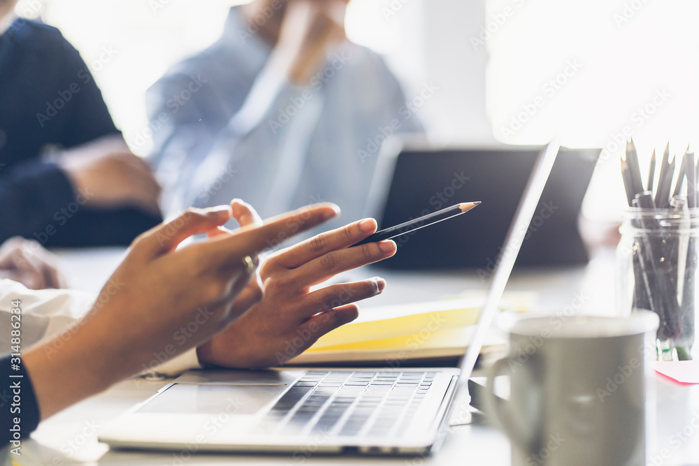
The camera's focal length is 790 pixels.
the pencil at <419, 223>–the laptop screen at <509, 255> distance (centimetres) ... 8.1
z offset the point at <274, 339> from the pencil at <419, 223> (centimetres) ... 8.9
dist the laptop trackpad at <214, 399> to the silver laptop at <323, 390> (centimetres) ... 7.2
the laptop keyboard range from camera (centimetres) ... 49.1
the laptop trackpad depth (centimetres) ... 51.2
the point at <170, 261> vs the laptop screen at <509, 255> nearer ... point at <170, 261>
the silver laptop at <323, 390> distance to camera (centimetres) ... 52.3
